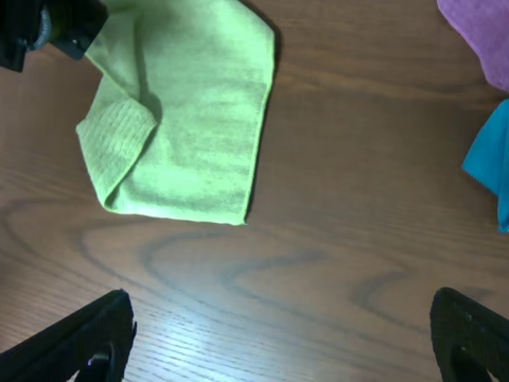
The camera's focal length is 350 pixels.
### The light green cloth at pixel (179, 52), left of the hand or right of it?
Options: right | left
left

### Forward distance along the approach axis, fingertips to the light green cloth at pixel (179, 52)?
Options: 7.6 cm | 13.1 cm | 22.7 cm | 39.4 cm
39.4 cm

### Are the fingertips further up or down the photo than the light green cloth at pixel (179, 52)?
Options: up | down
down

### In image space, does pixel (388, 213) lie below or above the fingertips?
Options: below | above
above

